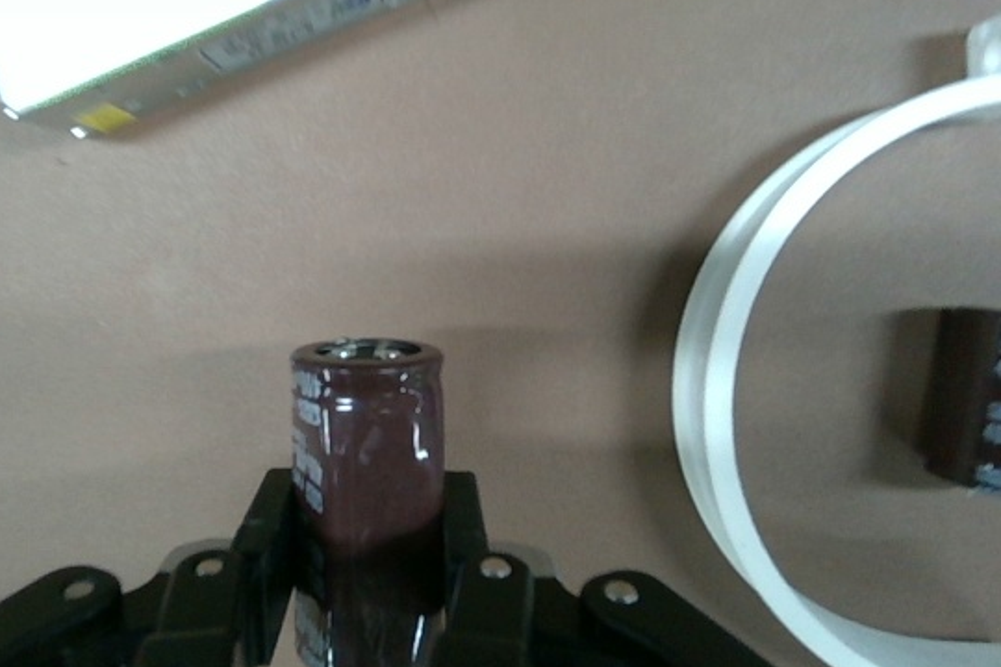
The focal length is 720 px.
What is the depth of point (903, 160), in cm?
19.9
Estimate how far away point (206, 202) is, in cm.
20.4
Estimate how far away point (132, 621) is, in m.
0.110
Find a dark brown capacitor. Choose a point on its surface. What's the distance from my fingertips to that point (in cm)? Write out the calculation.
Where the fingertips would meet: pixel (368, 537), depth ~ 16.4 cm
Dark brown capacitor: pixel (961, 419), depth ~ 18.3 cm
Forward = object depth - fingertip depth = 18.3 - 16.4 = 1.9 cm
Right of the fingertips ~ 15.1 cm
Down from the fingertips ~ -2.3 cm
Total distance = sqrt(forward**2 + right**2 + down**2) = sqrt(1.9**2 + 15.1**2 + (-2.3)**2) = 15.4 cm
